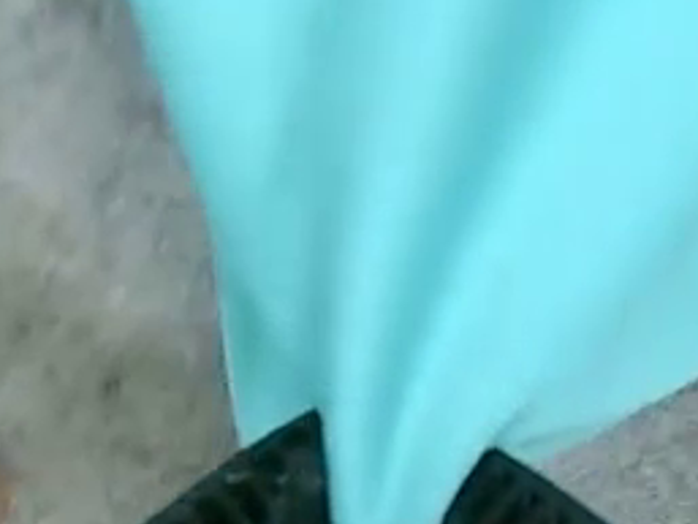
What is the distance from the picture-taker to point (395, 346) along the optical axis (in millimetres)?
132

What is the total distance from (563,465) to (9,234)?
0.388 ft

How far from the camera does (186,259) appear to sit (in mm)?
231

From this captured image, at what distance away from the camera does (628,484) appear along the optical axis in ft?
0.845

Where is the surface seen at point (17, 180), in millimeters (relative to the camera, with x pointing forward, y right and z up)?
(225, -58, 14)

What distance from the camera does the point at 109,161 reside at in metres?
0.224

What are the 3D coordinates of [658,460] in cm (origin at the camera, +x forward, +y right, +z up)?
(25.6, 6.5, -4.2)

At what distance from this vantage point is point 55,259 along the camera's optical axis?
231 mm

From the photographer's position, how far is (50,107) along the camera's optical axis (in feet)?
0.724

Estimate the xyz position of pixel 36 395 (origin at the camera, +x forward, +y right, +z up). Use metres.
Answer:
(0.241, -0.059, -0.025)

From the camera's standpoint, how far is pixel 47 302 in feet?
0.767

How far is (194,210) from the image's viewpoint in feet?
0.748

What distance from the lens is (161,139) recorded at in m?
0.223
